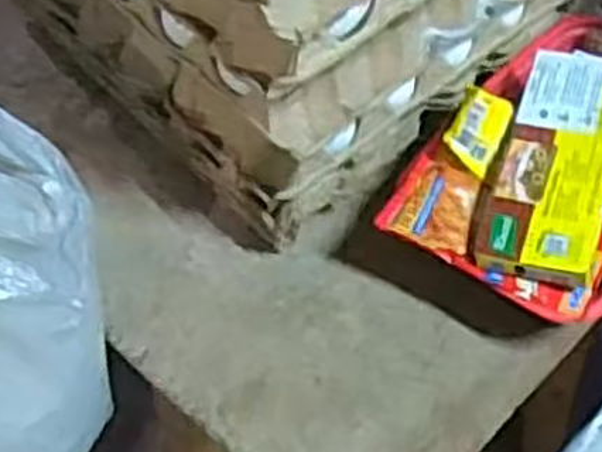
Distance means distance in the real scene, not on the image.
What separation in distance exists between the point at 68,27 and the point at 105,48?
0.04 m

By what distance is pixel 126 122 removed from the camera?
2.173 ft

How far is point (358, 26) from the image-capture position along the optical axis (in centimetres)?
50.7

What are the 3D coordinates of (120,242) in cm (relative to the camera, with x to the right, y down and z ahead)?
(-10.5, 1.0, 61.9)

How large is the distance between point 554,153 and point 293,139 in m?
0.15

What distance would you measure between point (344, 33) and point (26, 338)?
8.14 inches

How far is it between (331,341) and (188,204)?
128 mm

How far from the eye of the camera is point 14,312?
47.2 centimetres

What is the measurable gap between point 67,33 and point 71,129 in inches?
2.48

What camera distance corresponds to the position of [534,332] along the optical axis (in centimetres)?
57.1

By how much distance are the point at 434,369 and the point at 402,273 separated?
68mm

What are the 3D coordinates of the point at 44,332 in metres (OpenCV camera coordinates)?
(-0.115, 0.049, 0.482)

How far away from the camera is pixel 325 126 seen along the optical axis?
1.835ft

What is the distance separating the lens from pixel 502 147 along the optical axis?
58.2 centimetres

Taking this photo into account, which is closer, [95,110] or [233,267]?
[233,267]

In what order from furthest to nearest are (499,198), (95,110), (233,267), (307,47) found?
(95,110) → (233,267) → (499,198) → (307,47)

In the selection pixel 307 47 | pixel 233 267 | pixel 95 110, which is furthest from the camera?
pixel 95 110

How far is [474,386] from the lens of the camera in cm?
55.7

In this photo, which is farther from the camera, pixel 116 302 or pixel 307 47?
pixel 116 302

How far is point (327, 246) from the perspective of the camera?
2.019 ft

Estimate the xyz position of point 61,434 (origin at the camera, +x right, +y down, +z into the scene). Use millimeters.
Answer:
(-118, 104, 528)

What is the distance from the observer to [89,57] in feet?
2.21
